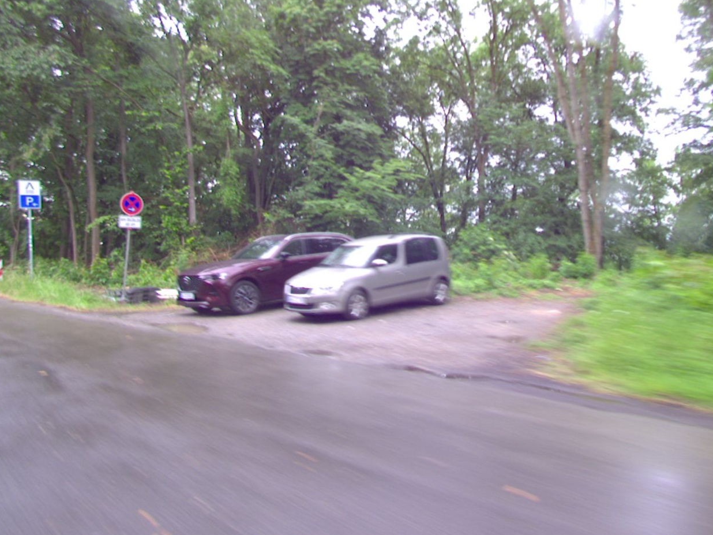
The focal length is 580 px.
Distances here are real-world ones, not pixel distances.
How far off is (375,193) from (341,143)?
621cm

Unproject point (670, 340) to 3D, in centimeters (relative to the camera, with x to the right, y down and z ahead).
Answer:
(384, 88, 680)

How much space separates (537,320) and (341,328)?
3.67 meters

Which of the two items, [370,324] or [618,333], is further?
[370,324]

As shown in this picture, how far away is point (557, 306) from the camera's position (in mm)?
11766

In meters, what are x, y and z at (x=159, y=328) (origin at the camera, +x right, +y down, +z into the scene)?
(-3.89, 1.16, 11.90)

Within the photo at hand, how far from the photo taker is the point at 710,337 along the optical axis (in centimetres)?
657

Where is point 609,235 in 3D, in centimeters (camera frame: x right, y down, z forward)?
(1111, -137, 2440)

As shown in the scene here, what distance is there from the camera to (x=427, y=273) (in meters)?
12.5

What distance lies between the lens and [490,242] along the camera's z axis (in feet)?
76.2

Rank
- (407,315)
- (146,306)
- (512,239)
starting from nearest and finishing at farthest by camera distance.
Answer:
1. (407,315)
2. (146,306)
3. (512,239)

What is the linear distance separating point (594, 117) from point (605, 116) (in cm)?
339

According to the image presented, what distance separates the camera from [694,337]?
677 cm

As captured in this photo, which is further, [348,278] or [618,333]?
[348,278]

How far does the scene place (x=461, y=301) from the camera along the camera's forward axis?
1373 centimetres

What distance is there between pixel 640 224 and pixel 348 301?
2422cm

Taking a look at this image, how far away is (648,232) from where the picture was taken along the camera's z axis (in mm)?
29182

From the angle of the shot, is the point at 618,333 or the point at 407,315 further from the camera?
the point at 407,315

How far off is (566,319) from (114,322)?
9608 millimetres

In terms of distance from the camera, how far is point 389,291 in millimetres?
11717

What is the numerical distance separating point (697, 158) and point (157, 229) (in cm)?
2858

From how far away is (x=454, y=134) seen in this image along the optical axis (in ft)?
131

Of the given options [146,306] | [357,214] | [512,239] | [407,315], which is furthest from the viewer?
[512,239]
